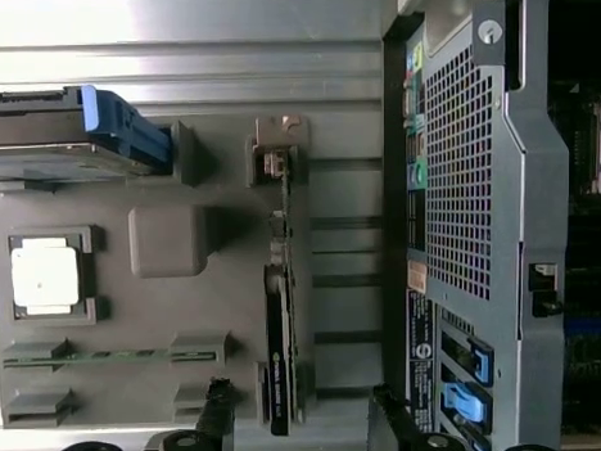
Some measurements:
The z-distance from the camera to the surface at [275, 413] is 27 cm.
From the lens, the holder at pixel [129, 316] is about 34 cm away.
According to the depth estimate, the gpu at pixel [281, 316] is 27 cm from the camera.
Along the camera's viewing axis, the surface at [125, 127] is 21 cm out.
